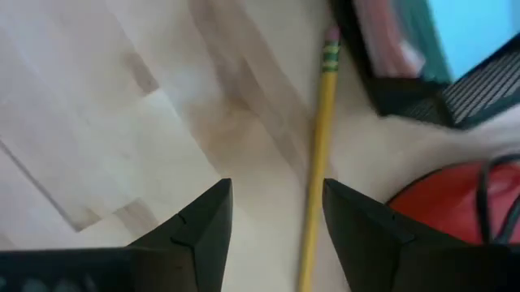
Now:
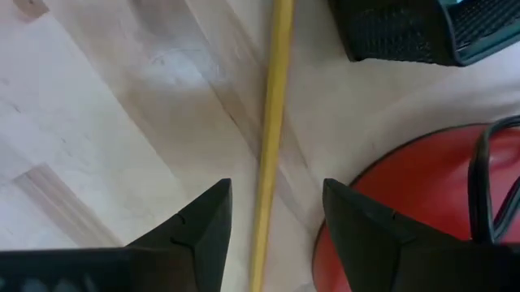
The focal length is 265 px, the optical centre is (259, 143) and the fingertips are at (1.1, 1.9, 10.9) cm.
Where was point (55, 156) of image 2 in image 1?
[148, 193]
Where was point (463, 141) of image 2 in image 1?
[468, 175]
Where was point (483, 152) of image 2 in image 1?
[483, 181]
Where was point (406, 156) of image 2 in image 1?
[422, 186]
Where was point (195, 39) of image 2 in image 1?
[261, 103]
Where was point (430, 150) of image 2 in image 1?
[442, 181]
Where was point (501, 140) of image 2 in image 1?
[499, 173]
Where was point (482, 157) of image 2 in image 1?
[483, 185]
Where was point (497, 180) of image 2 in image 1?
[498, 204]
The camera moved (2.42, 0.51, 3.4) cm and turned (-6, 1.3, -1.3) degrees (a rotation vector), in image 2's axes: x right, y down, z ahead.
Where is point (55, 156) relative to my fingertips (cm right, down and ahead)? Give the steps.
Same point in image 1: (148, 193)
Lens distortion: small
With the camera's turn undone = (148, 193) rotated by (6, -1.3, 1.3) degrees = (142, 162)
Disparity in x = 142 - 55 = 87 px
Pixels from centre = 142 - 259 = -117 px
Depth = (focal length * move right - pixels from centre * move ahead) / disparity = (265 * 2.42 - (-117) * 3.4) / 87 = (641.3 - (-397.8)) / 87 = 1039.1 / 87 = 11.9 cm
Right of the camera ~ -9.3 cm
Down from the camera ~ 0.6 cm
From the fingertips = (right, down, depth) - fingertips = (-9.3, 0.6, 11.9) - (1.1, 1.9, 10.9) = (-10.4, -1.3, 1.0) cm
Is that point where the fingertips would close? no
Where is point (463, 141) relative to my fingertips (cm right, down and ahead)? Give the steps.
Same point in image 1: (468, 175)
Lens distortion: small
With the camera's turn undone = (468, 175) rotated by (6, -1.3, 1.3) degrees = (456, 151)
Disparity in y = 151 - 141 = 10 px
Pixels from centre = 151 - 143 = 8 px
Depth = (focal length * move down - pixels from centre * move ahead) / disparity = (265 * 0.51 - 8 * 3.4) / 10 = (135.15 - 27.2) / 10 = 107.95 / 10 = 10.8 cm
Right of the camera = (x - centre x) * depth / focal length = (463 - 259) * 10.8 / 265 = 8.3 cm
Down from the camera = (y - centre y) * depth / focal length = (141 - 143) * 10.8 / 265 = -0.1 cm
From the fingertips = (right, down, depth) - fingertips = (8.3, -0.1, 10.8) - (1.1, 1.9, 10.9) = (7.2, -2.0, -0.1) cm
Is that point where the fingertips would close? no
